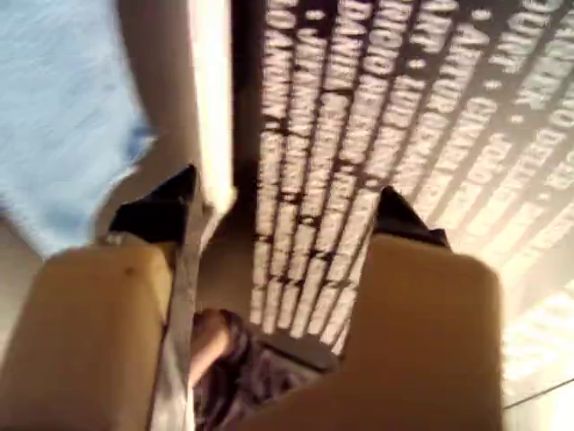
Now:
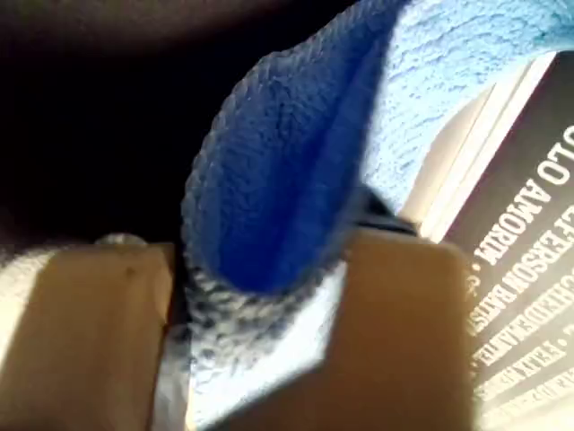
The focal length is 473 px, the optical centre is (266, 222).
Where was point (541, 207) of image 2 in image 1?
[288, 51]
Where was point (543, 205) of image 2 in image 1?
[288, 48]
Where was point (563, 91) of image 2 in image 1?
out of view
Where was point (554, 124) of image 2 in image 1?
out of view
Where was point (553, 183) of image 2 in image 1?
[287, 27]
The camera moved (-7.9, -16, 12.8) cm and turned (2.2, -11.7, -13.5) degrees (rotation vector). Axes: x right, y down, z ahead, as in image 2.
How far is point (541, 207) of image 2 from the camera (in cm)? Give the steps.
Same point in image 1: (288, 51)
Lens distortion: small
Without the rotation = (288, 51) rotated by (-2.2, 11.7, 13.5) degrees = (424, 86)
Shift in y = 86 - 207 = -121 px
Pixels from centre = 86 - 222 = -136 px
Depth = (focal length × move down - pixels from centre × move ahead) / shift = (473 × (-16) - (-136) × 12.8) / (-121) = (-7568 - (-1740.8)) / (-121) = -5827.2 / (-121) = 48.2 cm
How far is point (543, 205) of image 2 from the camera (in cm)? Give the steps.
Same point in image 1: (288, 48)
Lens distortion: small
Without the rotation = (288, 48) rotated by (-2.2, 11.7, 13.5) degrees = (425, 84)
Shift in y = 84 - 205 = -121 px
Pixels from centre = 84 - 222 = -138 px
Depth = (focal length × move down - pixels from centre × move ahead) / shift = (473 × (-16) - (-138) × 12.8) / (-121) = (-7568 - (-1766.4)) / (-121) = -5801.6 / (-121) = 47.9 cm
